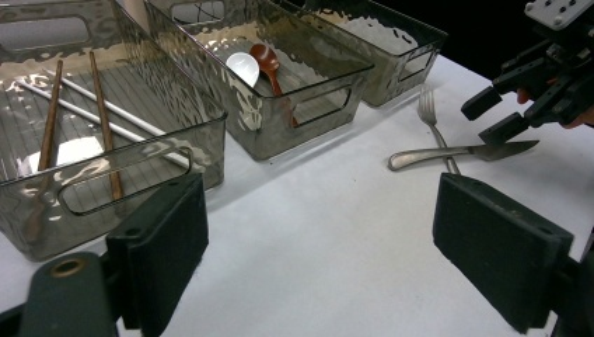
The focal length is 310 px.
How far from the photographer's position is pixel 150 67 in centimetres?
32.7

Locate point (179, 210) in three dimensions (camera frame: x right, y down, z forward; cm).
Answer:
(-3.0, 1.1, 7.9)

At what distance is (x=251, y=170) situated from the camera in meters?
0.299

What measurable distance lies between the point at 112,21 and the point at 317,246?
1.156 feet

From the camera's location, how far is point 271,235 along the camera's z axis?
9.94 inches

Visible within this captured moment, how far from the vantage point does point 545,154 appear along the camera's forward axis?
15.94 inches

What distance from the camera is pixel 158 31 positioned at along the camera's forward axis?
373 millimetres

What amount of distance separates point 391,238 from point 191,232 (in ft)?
0.724

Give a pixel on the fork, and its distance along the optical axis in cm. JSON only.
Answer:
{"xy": [429, 111], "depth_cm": 42.4}

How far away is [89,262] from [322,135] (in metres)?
0.308

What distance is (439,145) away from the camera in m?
0.378

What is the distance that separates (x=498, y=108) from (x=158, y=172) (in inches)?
19.15

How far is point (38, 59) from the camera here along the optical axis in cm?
34.2

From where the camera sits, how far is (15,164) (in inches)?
10.09

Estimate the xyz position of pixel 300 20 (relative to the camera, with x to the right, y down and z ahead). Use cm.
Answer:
(0.5, -19.2, 39.3)

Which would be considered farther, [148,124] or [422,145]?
[422,145]

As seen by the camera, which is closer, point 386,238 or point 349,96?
point 386,238

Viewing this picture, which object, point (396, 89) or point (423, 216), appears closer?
point (423, 216)

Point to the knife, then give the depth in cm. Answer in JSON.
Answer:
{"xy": [448, 151], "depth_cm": 36.0}
